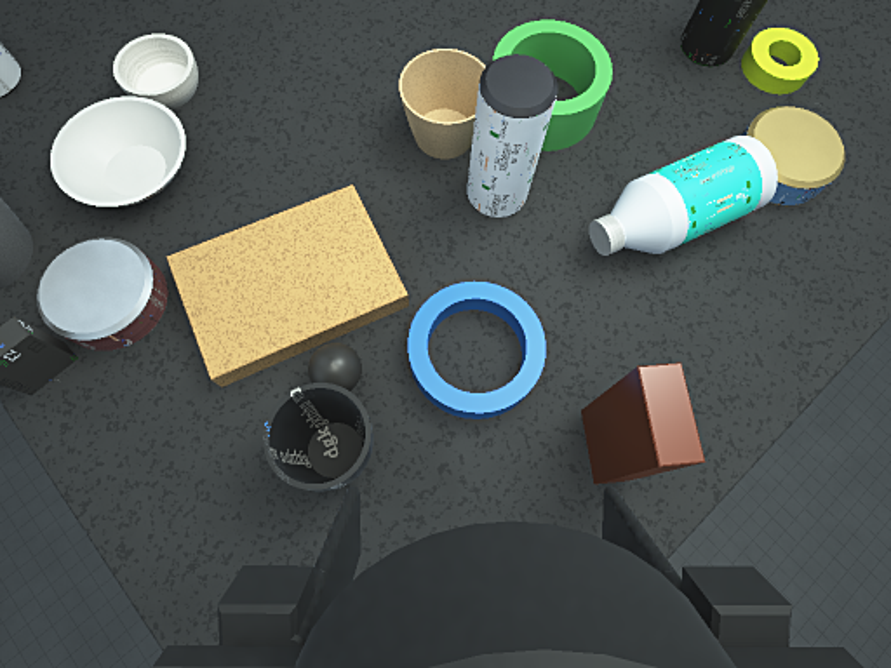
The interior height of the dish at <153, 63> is 0.024m.
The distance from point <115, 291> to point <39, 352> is 0.066m.
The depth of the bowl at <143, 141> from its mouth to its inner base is 0.029m.
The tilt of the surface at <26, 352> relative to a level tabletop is 90 deg.
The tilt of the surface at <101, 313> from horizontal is 0 deg.
